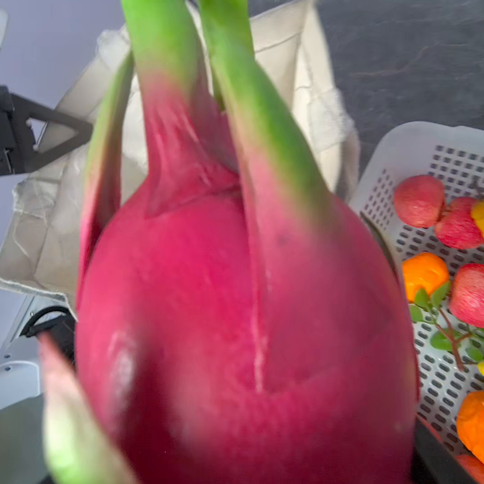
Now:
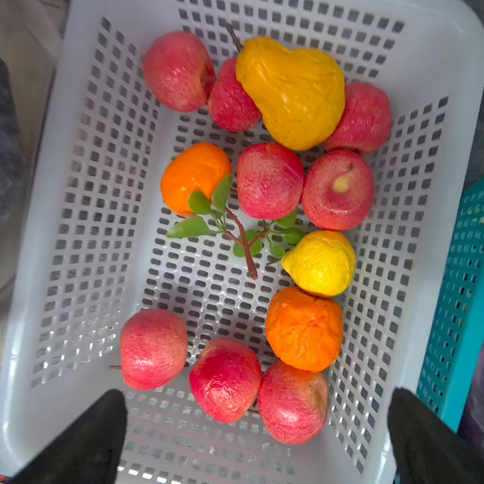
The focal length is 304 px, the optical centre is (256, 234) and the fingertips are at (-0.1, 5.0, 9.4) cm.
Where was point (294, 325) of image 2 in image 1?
out of view
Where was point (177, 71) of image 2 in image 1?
[423, 203]
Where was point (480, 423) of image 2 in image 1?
out of view
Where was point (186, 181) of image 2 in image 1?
[415, 279]
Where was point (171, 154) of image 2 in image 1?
[402, 255]
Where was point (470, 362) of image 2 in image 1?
out of view
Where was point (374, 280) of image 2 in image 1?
out of view
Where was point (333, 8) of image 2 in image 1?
out of view
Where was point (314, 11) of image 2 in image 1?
out of view
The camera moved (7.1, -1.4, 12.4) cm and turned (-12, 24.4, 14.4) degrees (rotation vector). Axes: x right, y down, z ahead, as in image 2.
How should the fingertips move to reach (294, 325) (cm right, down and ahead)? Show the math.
Match in image 1: out of view, so can't triangulate
Depth by eye ≈ 23.2 cm
Right of the camera ≈ 2.9 cm
Down from the camera ≈ 6.6 cm
Offset = (right, down, depth) − fingertips = (2.9, 6.6, 23.2) − (-0.1, 5.0, 9.4) = (3.0, 1.6, 13.8) cm
Would closing now pinch that exact spot? no
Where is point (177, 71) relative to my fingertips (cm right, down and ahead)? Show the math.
Match in image 1: (423, 203)
Lens distortion: small
With the camera's turn undone = (423, 203) rotated by (12, -24.4, -14.4) degrees = (265, 121)
Shift in x = 265 − 177 = 88 px
Pixels from centre = 265 − 256 = 9 px
Depth = (focal length × move right − pixels from centre × move ahead) ÷ shift = (304 × 7.1 − 9 × 12.4) ÷ 88 = (2158.4 − 111.6) ÷ 88 = 2046.8 ÷ 88 = 23.3 cm
Right of the camera ≈ -6.1 cm
Down from the camera ≈ -11.7 cm
Offset = (right, down, depth) − fingertips = (-6.1, -11.7, 23.3) − (-0.1, 5.0, 9.4) = (-6.0, -16.7, 13.9) cm
Would closing now pinch that exact spot? no
